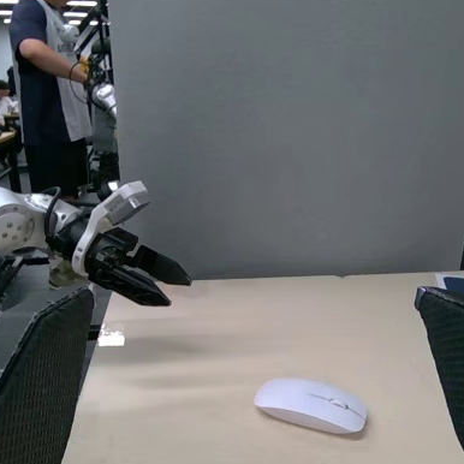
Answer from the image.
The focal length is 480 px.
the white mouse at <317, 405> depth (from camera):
45.7 centimetres
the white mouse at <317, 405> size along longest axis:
10.7 centimetres
